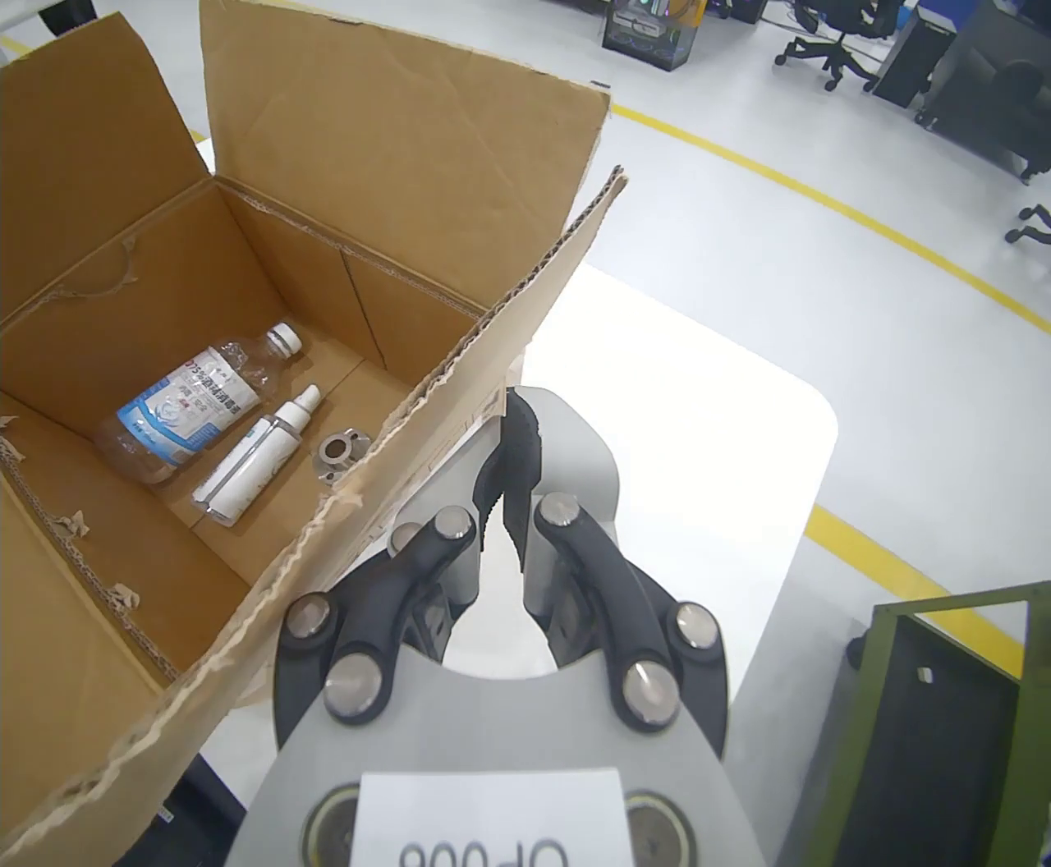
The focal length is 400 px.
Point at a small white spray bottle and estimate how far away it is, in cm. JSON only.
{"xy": [253, 461], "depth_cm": 33.1}
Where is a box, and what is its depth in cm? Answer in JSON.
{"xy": [388, 199], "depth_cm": 24.2}
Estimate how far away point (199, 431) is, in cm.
33.2
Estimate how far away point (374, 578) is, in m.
0.075
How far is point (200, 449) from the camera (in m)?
0.346
